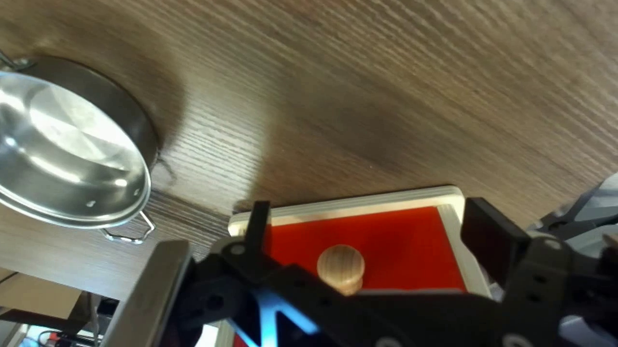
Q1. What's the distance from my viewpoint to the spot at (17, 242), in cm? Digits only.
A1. 27.4

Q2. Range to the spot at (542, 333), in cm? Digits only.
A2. 7.1

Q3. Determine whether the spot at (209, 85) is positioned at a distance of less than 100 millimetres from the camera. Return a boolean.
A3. false

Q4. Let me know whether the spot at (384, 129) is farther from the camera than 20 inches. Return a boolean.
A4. false

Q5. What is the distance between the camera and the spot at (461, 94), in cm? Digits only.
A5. 17.3

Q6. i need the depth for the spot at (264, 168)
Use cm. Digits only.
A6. 21.2

